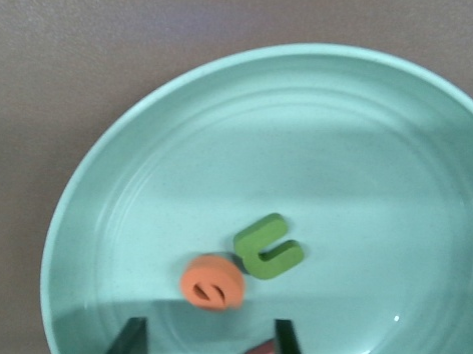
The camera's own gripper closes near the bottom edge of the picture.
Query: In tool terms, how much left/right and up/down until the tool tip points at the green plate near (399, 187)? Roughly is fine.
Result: Right: 8 cm, up: 6 cm
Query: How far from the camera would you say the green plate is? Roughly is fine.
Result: Around 17 cm
